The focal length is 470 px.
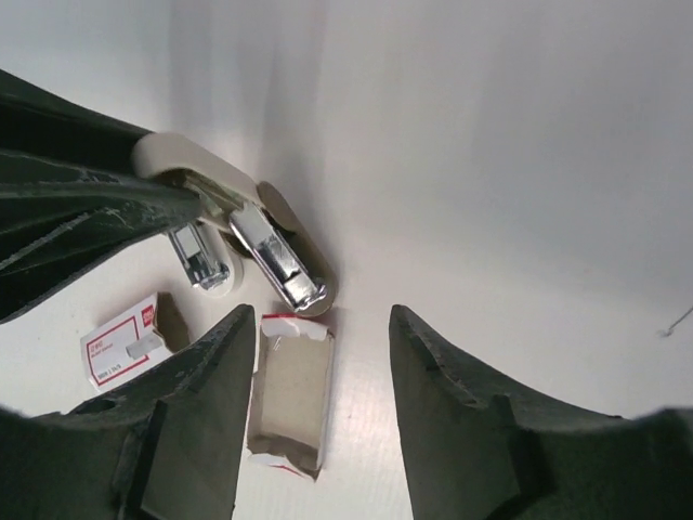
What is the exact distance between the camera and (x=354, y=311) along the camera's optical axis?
0.22m

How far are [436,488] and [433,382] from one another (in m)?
0.02

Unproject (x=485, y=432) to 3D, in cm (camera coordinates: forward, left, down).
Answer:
(6.2, -1.8, 2.3)

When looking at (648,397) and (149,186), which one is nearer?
(149,186)

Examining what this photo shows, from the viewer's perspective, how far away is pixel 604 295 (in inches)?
7.36

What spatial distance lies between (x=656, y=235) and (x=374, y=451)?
152mm

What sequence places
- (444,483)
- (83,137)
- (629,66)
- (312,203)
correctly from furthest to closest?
1. (312,203)
2. (629,66)
3. (83,137)
4. (444,483)

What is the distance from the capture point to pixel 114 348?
25.5 centimetres

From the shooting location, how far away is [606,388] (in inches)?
7.45

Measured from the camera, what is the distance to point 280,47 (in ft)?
0.74

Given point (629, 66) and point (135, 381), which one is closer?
point (135, 381)

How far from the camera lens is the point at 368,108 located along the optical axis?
8.39 inches

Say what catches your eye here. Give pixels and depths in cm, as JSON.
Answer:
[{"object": "loose bent staple", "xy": [682, 314], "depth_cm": 17.9}]

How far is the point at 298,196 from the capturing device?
0.23 metres

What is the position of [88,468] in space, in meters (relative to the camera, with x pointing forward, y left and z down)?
(0.047, 0.027, 0.022)

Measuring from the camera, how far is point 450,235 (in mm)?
205

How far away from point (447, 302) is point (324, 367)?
0.07 metres

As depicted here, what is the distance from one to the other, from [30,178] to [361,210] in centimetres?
13.4
